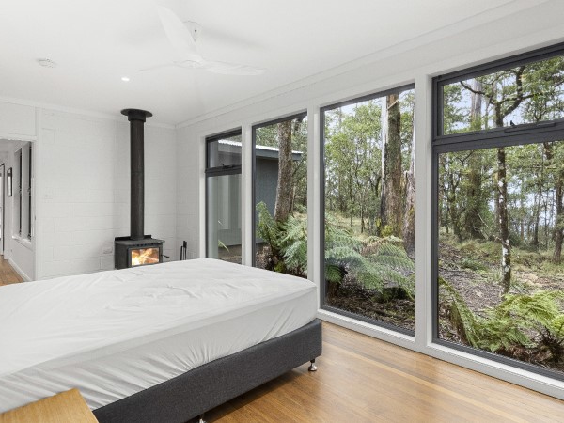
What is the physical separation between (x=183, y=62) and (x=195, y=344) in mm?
2101

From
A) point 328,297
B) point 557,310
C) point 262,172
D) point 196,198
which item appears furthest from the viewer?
point 196,198

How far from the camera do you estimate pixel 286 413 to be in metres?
2.06

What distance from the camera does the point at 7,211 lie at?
7370 millimetres

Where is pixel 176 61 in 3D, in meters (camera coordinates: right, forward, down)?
(-0.85, 2.76, -1.19)

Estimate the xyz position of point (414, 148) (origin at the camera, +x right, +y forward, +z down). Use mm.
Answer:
(1174, 3220, -568)

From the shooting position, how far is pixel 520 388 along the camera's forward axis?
2.47 meters

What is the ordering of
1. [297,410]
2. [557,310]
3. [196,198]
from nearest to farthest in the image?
[297,410], [557,310], [196,198]

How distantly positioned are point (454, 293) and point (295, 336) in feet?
4.91

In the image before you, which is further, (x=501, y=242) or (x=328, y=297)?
(x=328, y=297)

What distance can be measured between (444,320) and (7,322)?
3.08 metres

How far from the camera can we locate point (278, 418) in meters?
2.01

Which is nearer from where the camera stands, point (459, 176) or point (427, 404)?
point (427, 404)

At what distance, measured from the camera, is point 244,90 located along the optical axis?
430 cm

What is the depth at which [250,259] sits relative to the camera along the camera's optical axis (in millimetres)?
4717

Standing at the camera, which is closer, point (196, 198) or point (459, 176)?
point (459, 176)

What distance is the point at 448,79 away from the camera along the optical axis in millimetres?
2961

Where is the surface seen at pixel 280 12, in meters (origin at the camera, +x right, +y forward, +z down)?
(-0.02, 2.59, -1.46)

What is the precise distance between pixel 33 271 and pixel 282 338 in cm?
424

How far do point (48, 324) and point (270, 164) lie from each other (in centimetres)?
333

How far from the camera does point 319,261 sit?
12.6ft

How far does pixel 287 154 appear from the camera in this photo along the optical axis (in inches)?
173

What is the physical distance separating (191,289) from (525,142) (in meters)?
2.54
